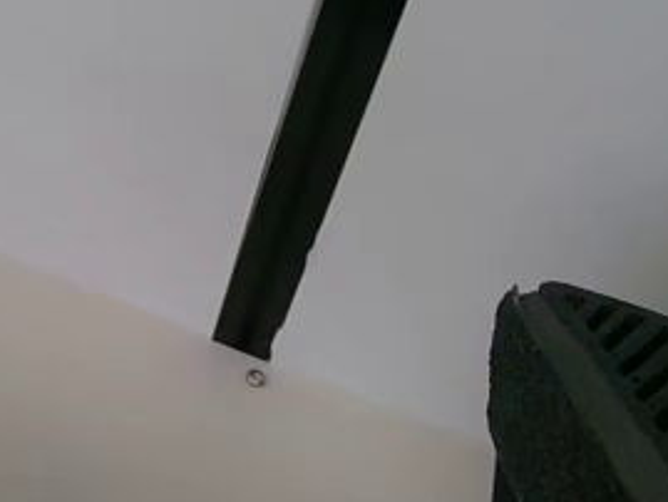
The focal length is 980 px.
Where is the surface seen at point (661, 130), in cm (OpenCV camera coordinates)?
(16.0, -5.9, 49.9)

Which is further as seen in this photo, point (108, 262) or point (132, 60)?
point (108, 262)

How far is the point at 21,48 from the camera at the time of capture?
1.783 ft

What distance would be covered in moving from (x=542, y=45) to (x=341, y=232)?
6.12 inches

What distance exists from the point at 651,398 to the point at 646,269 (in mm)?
471

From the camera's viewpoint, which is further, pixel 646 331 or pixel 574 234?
pixel 574 234

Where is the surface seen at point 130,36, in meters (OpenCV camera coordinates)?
(-0.112, -0.117, 0.525)

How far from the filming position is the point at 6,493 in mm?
488

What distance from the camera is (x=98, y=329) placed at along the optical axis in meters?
0.596

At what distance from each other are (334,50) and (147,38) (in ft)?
0.339

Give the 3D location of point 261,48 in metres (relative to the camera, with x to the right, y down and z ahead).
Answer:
(-0.039, -0.107, 0.514)

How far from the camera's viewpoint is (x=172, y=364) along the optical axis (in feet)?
1.948

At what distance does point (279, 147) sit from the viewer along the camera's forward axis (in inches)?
21.34

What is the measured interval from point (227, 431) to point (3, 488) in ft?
0.443

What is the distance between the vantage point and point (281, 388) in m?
0.608

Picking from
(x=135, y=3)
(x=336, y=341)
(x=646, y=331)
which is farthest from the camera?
(x=336, y=341)

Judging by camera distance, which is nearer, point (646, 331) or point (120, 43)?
point (646, 331)

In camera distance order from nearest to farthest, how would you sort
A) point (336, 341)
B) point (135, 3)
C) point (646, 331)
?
1. point (646, 331)
2. point (135, 3)
3. point (336, 341)

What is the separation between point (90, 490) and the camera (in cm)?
50.7

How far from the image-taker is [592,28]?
1.561 feet

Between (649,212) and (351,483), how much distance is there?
0.221 m

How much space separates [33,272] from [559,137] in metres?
0.333

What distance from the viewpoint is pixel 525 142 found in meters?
0.516
